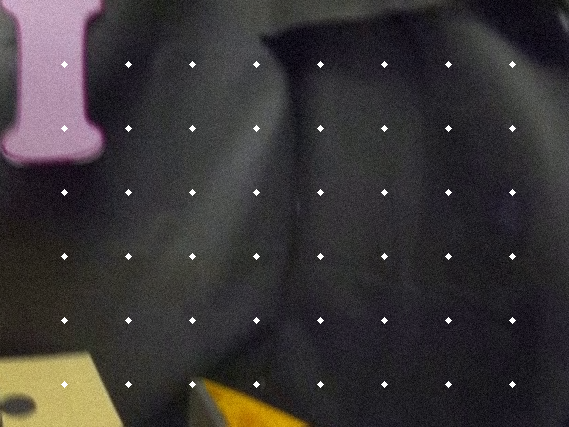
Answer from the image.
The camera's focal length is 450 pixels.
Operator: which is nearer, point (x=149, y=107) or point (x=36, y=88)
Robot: point (x=36, y=88)
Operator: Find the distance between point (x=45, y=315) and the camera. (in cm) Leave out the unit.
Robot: 66.4
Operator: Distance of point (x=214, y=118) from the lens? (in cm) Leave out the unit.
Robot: 80.7
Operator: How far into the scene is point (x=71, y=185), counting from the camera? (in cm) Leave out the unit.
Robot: 65.9
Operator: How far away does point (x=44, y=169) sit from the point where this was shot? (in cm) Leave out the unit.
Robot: 62.9
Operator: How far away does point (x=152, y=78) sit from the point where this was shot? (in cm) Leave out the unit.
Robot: 72.3
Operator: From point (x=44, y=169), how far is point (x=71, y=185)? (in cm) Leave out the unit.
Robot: 5.5
